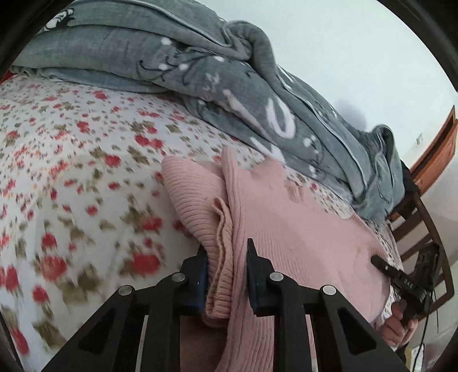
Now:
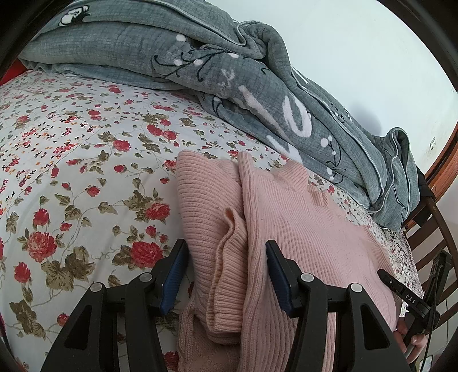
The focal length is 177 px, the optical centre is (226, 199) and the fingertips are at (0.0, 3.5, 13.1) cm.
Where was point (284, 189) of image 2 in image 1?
[266, 190]
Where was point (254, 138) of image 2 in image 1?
[237, 140]
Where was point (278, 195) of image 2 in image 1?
[260, 196]
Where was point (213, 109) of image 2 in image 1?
[198, 112]
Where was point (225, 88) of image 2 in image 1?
[210, 92]
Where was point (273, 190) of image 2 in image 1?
[256, 192]
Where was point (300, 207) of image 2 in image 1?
[281, 205]
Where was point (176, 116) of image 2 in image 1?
[162, 122]
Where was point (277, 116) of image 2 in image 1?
[261, 118]
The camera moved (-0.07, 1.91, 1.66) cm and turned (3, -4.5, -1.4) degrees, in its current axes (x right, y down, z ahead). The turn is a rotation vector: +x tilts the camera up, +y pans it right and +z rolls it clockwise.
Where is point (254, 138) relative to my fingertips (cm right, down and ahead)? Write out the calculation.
Same point in image 1: (237, 140)
Lens distortion: too large to triangulate
Estimated depth: about 32.3 cm
Right of the camera: about 5.4 cm
Down from the camera: about -11.6 cm
Offset = (right, down, depth) - fingertips = (5.4, -11.6, 32.3) - (0.0, 3.5, 13.1) = (5.4, -15.1, 19.2) cm
Between the fingers? no
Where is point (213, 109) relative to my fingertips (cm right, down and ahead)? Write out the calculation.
Same point in image 1: (198, 112)
Lens distortion: too large to triangulate
Estimated depth: about 30.2 cm
Right of the camera: about -2.4 cm
Down from the camera: about -17.0 cm
Offset = (right, down, depth) - fingertips = (-2.4, -17.0, 30.2) - (0.0, 3.5, 13.1) = (-2.4, -20.5, 17.1) cm
Between the fingers? no
